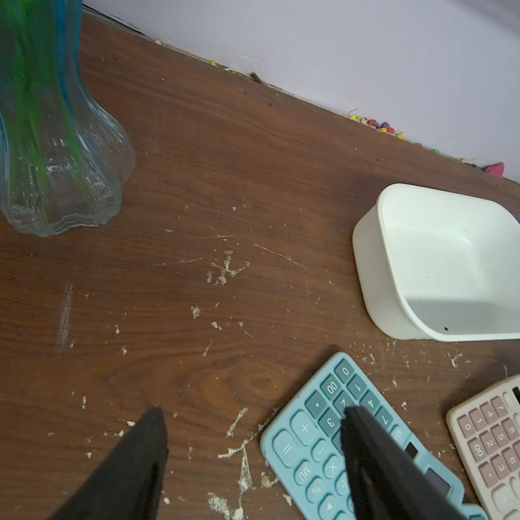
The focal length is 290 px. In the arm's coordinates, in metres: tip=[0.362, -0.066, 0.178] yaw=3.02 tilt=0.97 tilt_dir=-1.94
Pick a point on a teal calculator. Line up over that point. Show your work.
Teal calculator: pixel (301, 437)
Spot straight below the gripper: (181, 415)
Gap right in the image ~ 0.097 m
Gap up in the image ~ -0.015 m
Image right, in the arm's axes = (cos(yaw), sin(yaw)) = (cos(3.02), sin(3.02)) = (-0.993, 0.121)
Image up, in the arm's axes = (-sin(yaw), cos(yaw)) = (-0.121, -0.993)
Move = gap right * image right + gap up * image up = 0.097 * (-0.993, 0.121) + (-0.015) * (-0.121, -0.993) = (-0.095, 0.027) m
Target = tip + move = (0.362, -0.066) + (-0.095, 0.027) = (0.267, -0.039) m
Length of the move = sqrt((-0.095)**2 + 0.027**2) = 0.099 m
Lined up before moving (within 0.02 m)? 0.099 >= 0.02, so no
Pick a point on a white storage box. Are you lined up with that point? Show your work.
White storage box: pixel (452, 277)
Spot straight below the gripper: (181, 415)
Gap right in the image ~ 0.333 m
Gap up in the image ~ 0.151 m
Image right, in the arm's axes = (cos(yaw), sin(yaw)) = (cos(3.02), sin(3.02)) = (-0.993, 0.121)
Image up, in the arm's axes = (-sin(yaw), cos(yaw)) = (-0.121, -0.993)
Move = gap right * image right + gap up * image up = 0.333 * (-0.993, 0.121) + 0.151 * (-0.121, -0.993) = (-0.349, -0.110) m
Target = tip + move = (0.362, -0.066) + (-0.349, -0.110) = (0.013, -0.176) m
Length of the move = sqrt((-0.349)**2 + (-0.110)**2) = 0.366 m
Lined up (within 0.02 m)? 0.366 >= 0.02, so no
